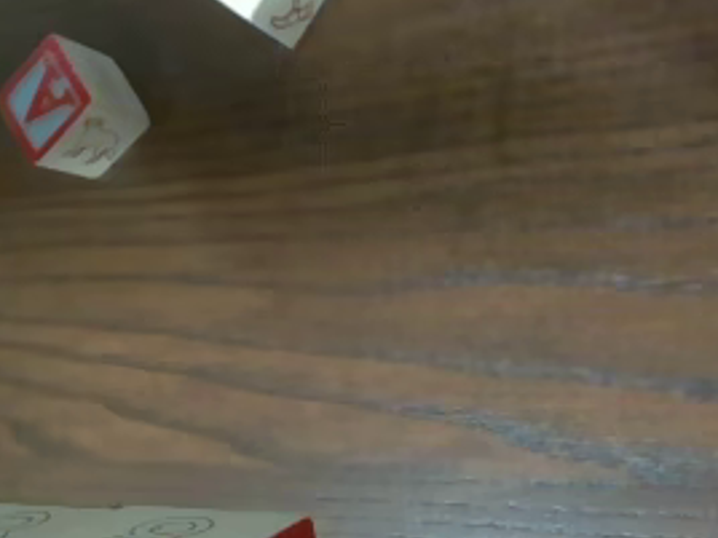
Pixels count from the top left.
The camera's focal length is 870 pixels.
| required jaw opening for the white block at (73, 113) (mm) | 40 |
